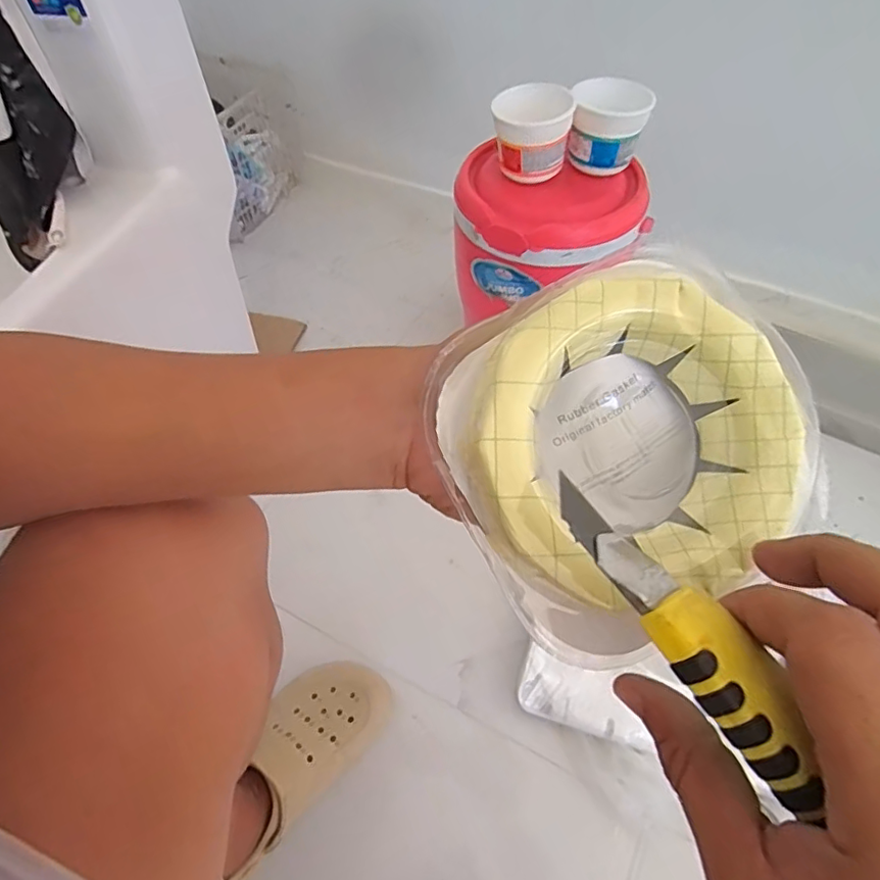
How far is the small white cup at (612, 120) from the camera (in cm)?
67.3
